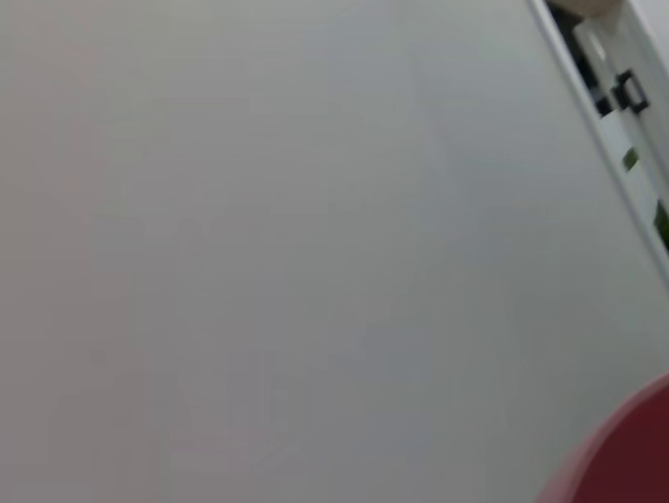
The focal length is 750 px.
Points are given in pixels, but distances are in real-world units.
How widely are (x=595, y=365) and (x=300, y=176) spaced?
501mm

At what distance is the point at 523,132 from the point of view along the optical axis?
3.573 ft

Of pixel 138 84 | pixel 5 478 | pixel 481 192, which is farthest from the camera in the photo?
pixel 481 192

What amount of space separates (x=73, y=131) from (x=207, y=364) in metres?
0.187

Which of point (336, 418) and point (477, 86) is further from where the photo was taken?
point (477, 86)

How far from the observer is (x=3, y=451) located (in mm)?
403

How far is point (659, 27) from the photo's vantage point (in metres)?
1.957

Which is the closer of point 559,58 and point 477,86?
point 477,86

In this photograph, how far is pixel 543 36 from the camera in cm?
132.7

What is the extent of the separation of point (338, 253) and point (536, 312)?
1.110ft

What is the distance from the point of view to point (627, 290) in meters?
1.137

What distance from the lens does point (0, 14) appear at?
0.519 meters

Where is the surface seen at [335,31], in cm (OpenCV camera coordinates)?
(0.1, -24.2, 83.0)

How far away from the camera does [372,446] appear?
607 mm

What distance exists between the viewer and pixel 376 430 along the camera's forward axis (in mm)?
619

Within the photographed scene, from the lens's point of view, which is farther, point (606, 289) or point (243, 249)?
point (606, 289)

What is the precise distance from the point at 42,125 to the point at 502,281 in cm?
55.0

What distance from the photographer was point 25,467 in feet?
1.336

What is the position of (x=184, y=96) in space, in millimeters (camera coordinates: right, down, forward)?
(-123, -127, 615)

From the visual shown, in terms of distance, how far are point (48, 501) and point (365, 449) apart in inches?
10.39

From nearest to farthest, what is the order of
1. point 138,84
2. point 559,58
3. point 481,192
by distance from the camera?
point 138,84 → point 481,192 → point 559,58

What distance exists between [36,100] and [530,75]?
0.882 metres

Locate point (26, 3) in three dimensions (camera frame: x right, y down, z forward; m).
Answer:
(-0.221, -0.178, 0.539)
